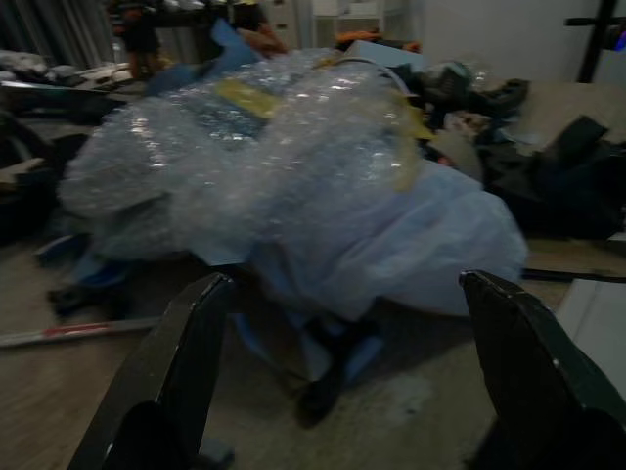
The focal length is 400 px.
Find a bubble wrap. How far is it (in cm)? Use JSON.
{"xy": [181, 170], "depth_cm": 18.8}
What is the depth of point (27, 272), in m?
0.33
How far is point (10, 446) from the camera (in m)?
0.20
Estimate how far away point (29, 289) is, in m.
0.31
